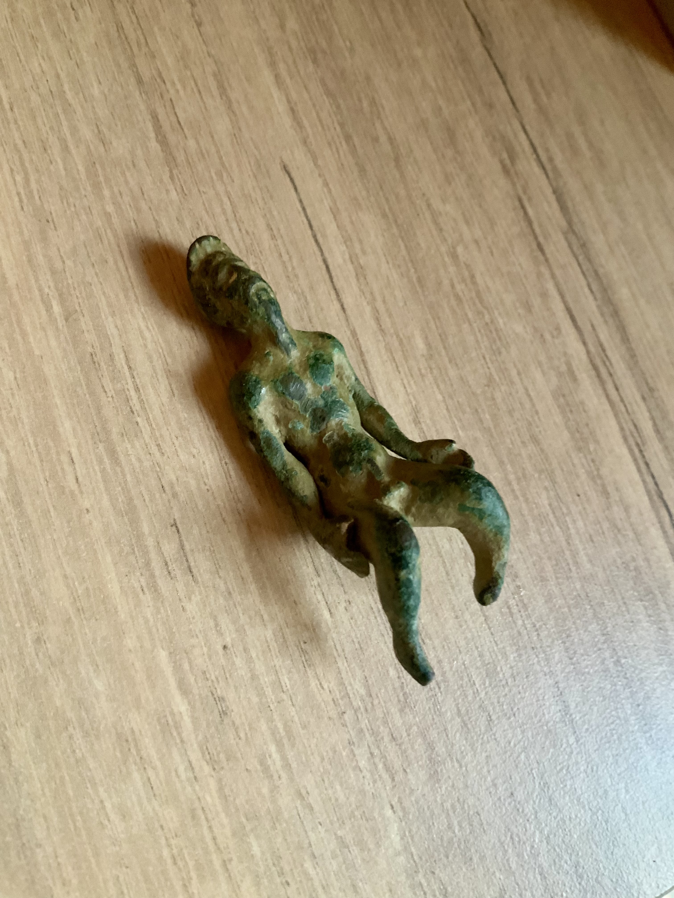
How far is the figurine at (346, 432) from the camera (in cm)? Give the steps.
Edges: (200, 237), (429, 682)
Actual span: about 9.3 cm
Span in the image = sqrt((429 - 200)^2 + (682 - 237)^2) = 500 px
Focal length: about 750 px
Depth = focal length * actual span / span in the image = 750 * 9.3 / 500 = 14.0 cm
